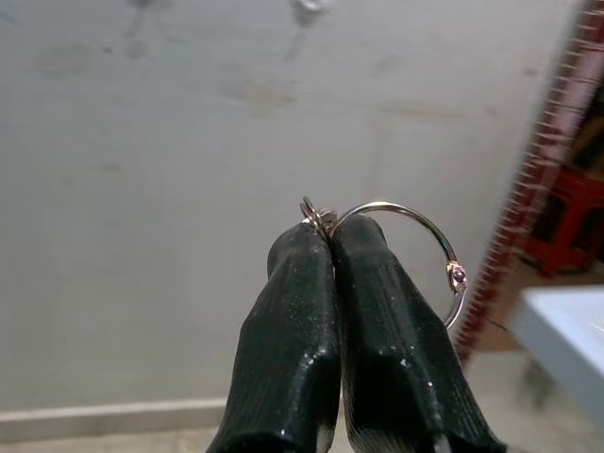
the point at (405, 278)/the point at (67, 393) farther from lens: point at (67, 393)
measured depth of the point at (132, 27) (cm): 57
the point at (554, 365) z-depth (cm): 32
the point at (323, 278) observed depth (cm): 7
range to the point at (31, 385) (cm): 82
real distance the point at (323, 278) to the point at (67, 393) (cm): 100
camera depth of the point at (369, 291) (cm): 7
